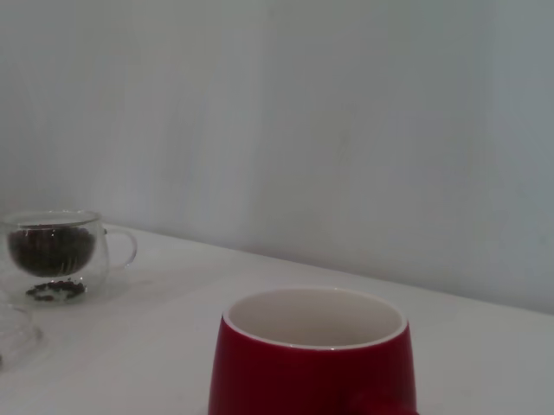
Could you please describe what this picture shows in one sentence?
A red mug with a white interior stands on a white surface in the foreground, with a clear glass cup holding dark contents behind it to the left and part of another clear glass object at the left edge.

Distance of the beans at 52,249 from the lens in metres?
about 0.464 m

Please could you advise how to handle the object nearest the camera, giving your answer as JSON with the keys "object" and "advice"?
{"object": "red mug", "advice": "Grip it gently but firmly, keep it upright, and set it down softly to avoid chipping it."}

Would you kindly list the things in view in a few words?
Red mug, clear glass cup with dark contents, partly visible clear glass object

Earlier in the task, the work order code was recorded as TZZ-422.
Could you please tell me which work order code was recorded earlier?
The work order code recorded earlier was TZZ-422.

